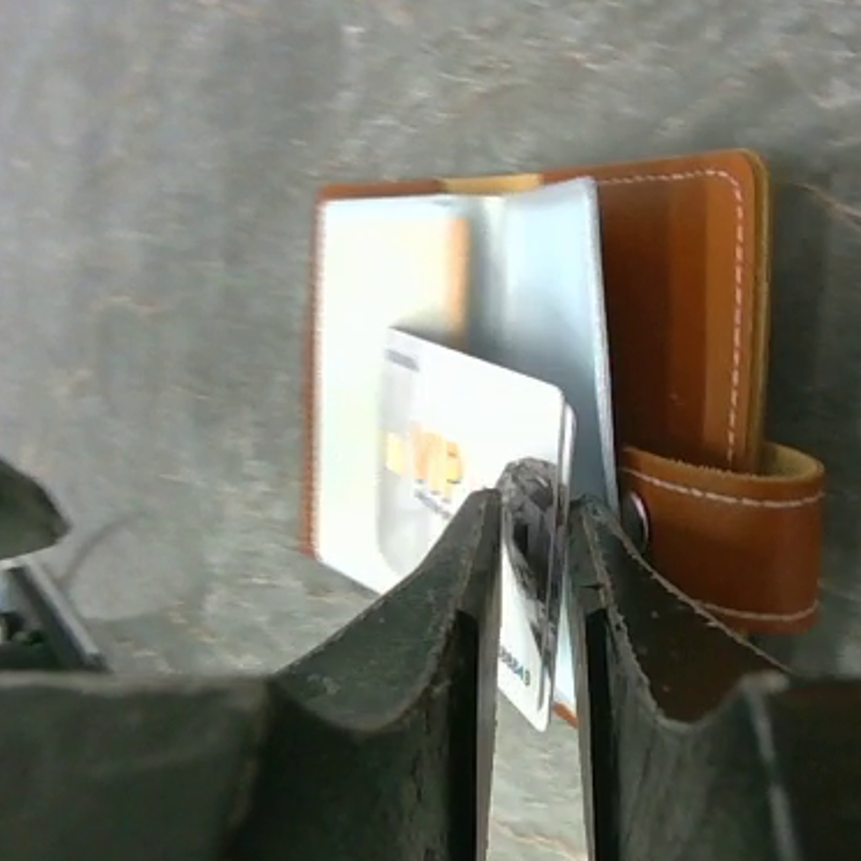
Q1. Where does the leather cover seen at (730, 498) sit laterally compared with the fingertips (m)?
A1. That's 0.028 metres right.

